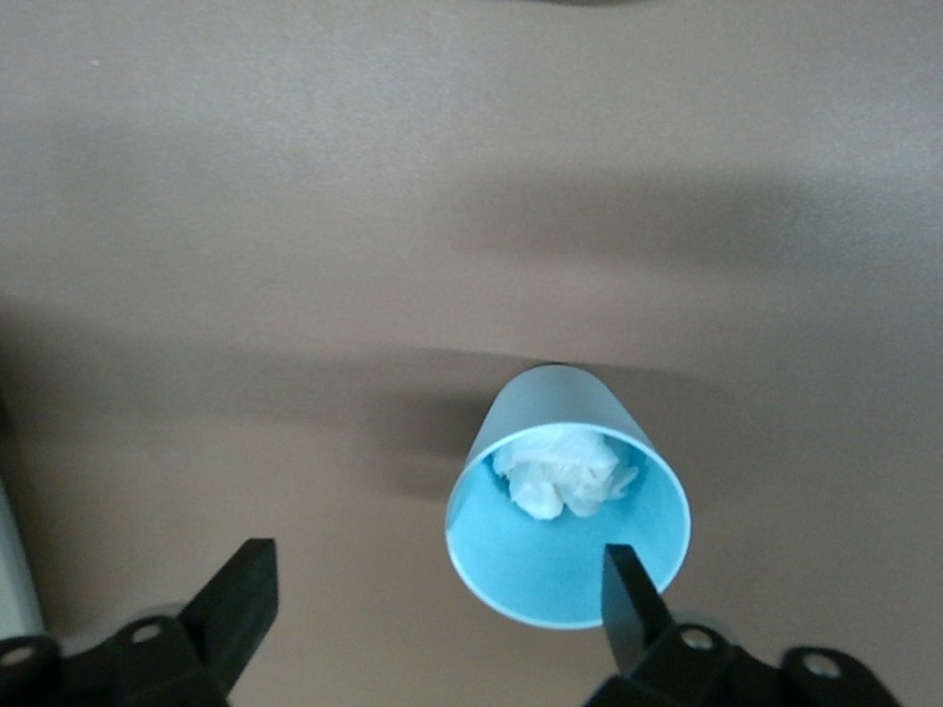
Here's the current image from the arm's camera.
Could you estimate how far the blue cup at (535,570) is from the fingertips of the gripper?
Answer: 0.058 m
